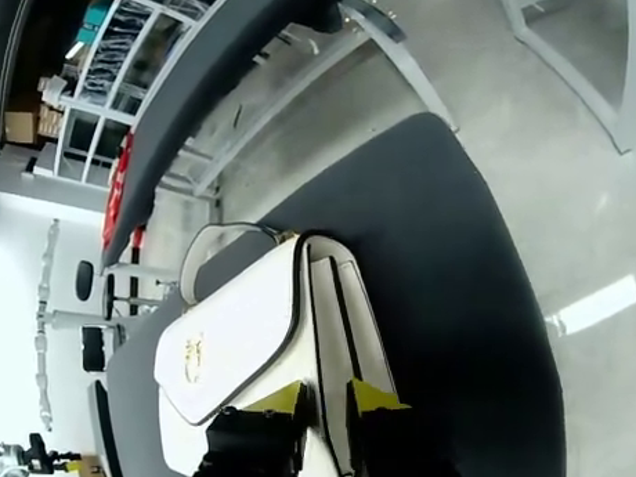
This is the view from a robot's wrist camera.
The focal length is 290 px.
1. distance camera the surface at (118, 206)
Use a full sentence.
Seen from the camera, the surface at (118, 206) lies at a depth of 100.3cm.
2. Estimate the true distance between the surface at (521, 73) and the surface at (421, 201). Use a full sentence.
The surface at (421, 201) lies at a distance from the surface at (521, 73) of about 110.6cm.
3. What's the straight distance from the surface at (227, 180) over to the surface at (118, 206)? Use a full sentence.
The surface at (227, 180) and the surface at (118, 206) are 112.5cm apart.
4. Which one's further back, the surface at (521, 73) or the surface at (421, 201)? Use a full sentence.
Of the surface at (521, 73) and the surface at (421, 201), the one with the larger depth is the surface at (521, 73).
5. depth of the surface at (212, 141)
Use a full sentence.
Relative to the camera, the surface at (212, 141) sits at a depth of 238.4cm.
